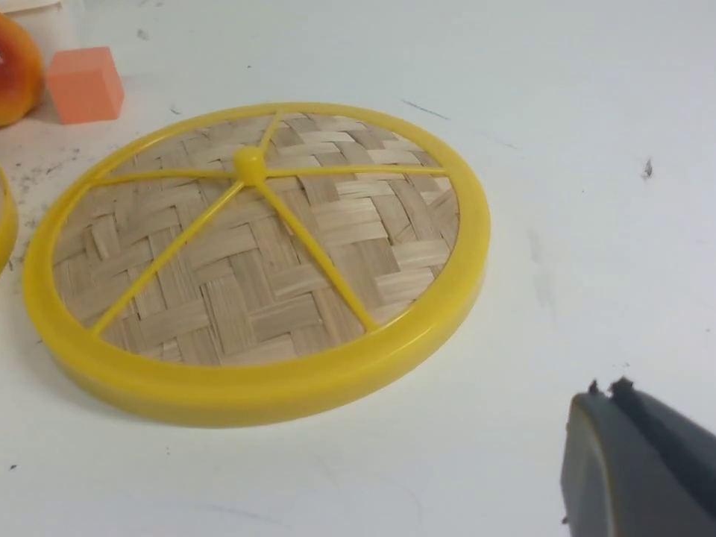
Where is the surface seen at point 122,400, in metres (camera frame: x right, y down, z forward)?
(-0.093, 0.053, 0.265)

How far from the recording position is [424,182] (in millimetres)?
328

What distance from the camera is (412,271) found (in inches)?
11.20

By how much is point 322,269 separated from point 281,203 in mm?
43

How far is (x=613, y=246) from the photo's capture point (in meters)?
0.32

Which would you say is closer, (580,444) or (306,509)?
(580,444)

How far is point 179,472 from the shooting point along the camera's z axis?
0.819ft

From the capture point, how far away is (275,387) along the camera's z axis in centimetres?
25.0

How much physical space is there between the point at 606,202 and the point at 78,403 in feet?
0.87

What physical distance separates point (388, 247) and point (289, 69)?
22.8 cm

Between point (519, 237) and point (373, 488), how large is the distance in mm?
149

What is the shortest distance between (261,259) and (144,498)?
0.341ft

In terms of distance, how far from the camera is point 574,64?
1.466ft

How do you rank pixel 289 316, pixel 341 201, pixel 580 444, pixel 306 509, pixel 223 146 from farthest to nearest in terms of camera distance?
pixel 223 146
pixel 341 201
pixel 289 316
pixel 306 509
pixel 580 444

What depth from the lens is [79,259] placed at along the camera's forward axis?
30.4 cm

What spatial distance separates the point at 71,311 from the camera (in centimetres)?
28.3

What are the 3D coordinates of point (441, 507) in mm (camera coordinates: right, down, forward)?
(29, 83, 235)

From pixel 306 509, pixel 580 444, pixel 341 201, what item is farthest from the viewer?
pixel 341 201

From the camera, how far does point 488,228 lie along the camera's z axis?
308mm

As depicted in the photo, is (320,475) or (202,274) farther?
(202,274)

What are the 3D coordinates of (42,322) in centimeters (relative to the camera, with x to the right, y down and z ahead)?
(-13.4, 2.3, 28.3)

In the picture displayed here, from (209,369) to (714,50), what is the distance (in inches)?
15.31

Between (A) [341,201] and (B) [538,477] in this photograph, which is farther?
(A) [341,201]
